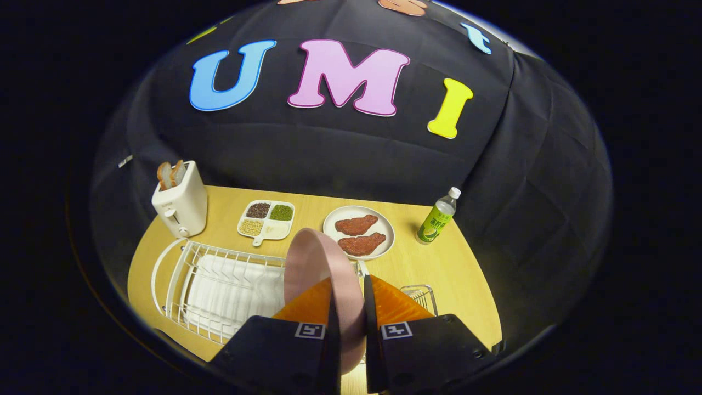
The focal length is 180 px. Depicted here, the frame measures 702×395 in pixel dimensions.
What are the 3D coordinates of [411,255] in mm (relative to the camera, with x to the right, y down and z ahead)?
(155, 165, 473)

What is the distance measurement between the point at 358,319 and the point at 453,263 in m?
0.499

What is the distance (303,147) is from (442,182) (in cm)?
64.9

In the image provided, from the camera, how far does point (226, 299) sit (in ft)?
0.824

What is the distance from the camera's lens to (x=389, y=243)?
1.539 feet

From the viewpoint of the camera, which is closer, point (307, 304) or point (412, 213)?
point (307, 304)

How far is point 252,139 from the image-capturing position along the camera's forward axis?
0.477 meters

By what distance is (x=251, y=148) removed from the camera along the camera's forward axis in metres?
0.499

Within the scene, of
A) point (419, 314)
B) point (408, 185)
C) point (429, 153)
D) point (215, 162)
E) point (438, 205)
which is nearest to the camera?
point (419, 314)

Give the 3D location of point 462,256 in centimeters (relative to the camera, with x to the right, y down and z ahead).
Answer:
(35.1, 19.5, 49.5)

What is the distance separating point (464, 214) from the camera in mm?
878

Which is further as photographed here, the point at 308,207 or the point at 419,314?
the point at 308,207

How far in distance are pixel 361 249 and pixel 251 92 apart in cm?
61.3

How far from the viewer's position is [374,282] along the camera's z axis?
12.7 centimetres

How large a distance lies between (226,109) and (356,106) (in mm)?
422

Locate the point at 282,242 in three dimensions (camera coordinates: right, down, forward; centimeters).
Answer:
(-18.6, 11.0, 42.1)

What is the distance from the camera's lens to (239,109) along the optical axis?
15.32 inches

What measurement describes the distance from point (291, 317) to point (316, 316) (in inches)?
0.55

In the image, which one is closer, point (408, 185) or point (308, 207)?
point (308, 207)

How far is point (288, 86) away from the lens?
383mm

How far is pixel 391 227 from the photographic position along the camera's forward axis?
20.00 inches

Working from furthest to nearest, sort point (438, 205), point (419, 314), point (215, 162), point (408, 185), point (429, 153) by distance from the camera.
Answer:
point (408, 185) → point (429, 153) → point (215, 162) → point (438, 205) → point (419, 314)

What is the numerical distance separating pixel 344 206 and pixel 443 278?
406 millimetres
